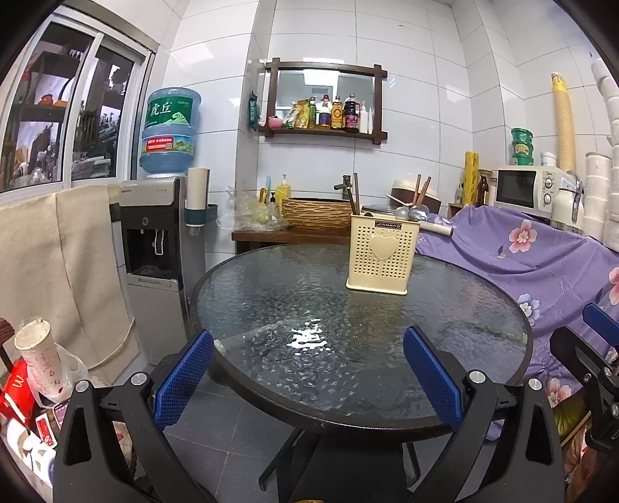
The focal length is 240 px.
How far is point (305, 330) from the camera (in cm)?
34.6
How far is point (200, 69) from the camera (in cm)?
82.8
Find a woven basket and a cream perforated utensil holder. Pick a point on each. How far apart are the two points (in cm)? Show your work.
Woven basket: pixel (304, 213), depth: about 104.2 cm
Cream perforated utensil holder: pixel (383, 243), depth: about 45.0 cm
Difference in the image plane: about 24.2 cm
Depth difference = 104.2 - 45.0 = 59.2 cm
Total distance = sqrt(difference in the image plane^2 + depth difference^2) = sqrt(24.2^2 + 59.2^2) = 64.0 cm
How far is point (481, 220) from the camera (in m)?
1.005
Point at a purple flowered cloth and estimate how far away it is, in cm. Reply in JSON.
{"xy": [503, 242], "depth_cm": 81.9}
